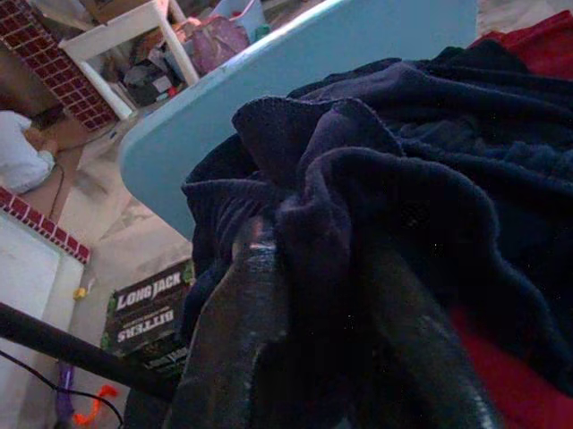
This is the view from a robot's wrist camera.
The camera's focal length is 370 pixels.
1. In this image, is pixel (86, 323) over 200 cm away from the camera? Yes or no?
no
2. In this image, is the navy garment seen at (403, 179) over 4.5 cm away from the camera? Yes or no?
yes
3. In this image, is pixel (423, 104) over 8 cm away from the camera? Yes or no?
yes
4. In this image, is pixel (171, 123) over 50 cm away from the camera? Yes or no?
no
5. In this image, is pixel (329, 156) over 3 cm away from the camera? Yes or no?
yes
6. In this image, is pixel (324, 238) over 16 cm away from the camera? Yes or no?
no
